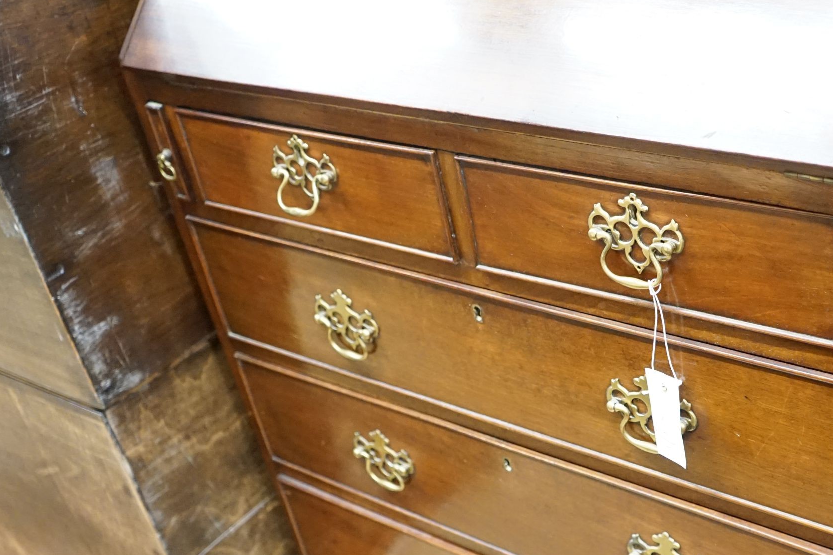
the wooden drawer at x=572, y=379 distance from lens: 1.57 metres
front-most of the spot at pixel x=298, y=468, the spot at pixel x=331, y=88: the spot at pixel x=331, y=88
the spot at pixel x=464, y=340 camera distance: 1.65 metres
